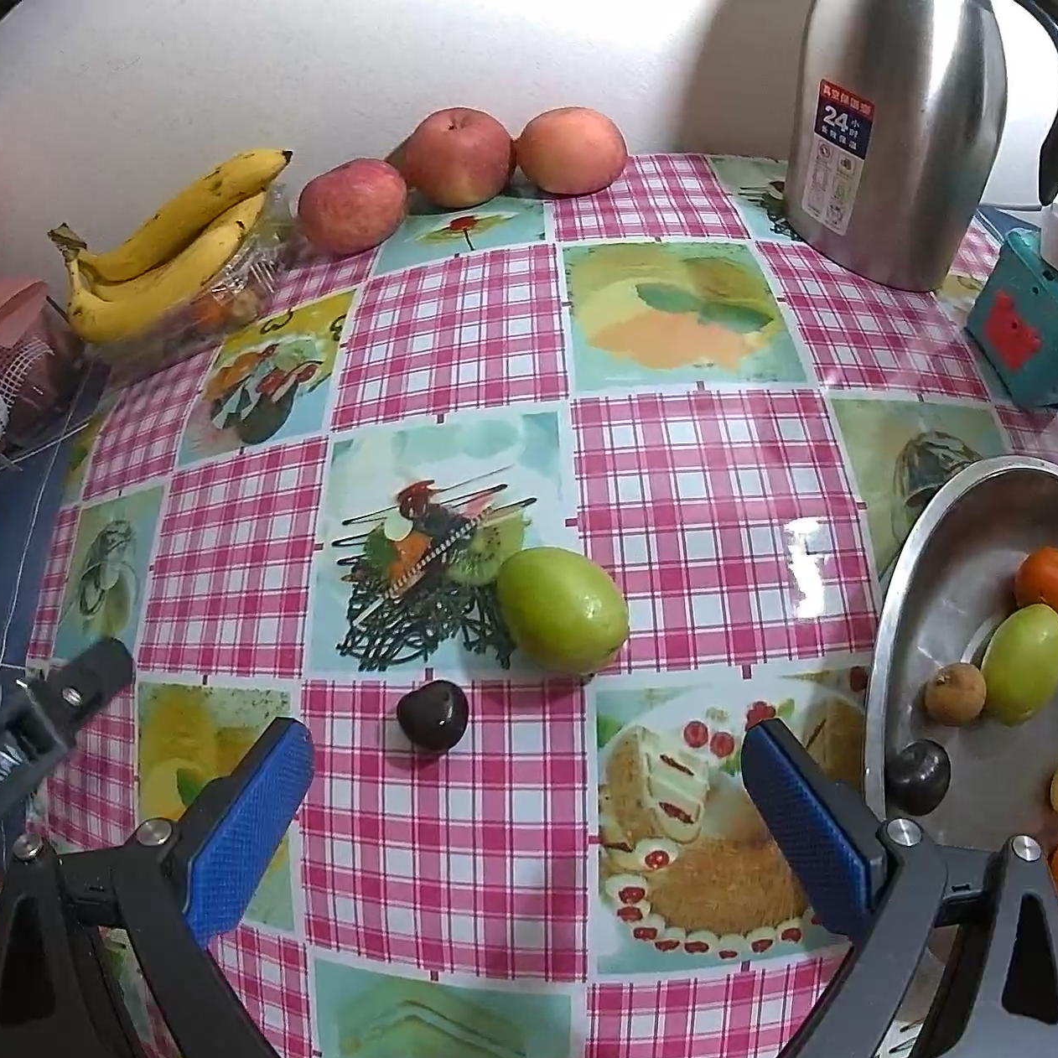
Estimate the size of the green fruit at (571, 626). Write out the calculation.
Real span ≈ 4.8 cm
Edge pixels: (532, 547), (595, 673)
Span in the image = √((595 − 532)² + (673 − 547)²) = 141 px
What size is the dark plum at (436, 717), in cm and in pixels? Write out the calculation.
Real span ≈ 2.5 cm
Edge pixels: (420, 687), (452, 748)
Span in the image = √((452 − 420)² + (748 − 687)²) = 69 px
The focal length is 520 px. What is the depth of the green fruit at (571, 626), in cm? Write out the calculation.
Depth = focal length × real span ÷ span in the image = 520 × 4.8 ÷ 141 = 17.7 cm
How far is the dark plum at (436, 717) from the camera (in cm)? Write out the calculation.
Depth = focal length × real span ÷ span in the image = 520 × 2.5 ÷ 69 = 18.8 cm
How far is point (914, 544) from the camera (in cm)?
14.9
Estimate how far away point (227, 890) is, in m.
0.063
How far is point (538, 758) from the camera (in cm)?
18.6
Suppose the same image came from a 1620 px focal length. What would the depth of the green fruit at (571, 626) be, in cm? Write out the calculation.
Depth = focal length × real span ÷ span in the image = 1620 × 4.8 ÷ 141 = 55.1 cm
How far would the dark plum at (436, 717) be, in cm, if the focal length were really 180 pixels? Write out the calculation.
Depth = focal length × real span ÷ span in the image = 180 × 2.5 ÷ 69 = 6.5 cm
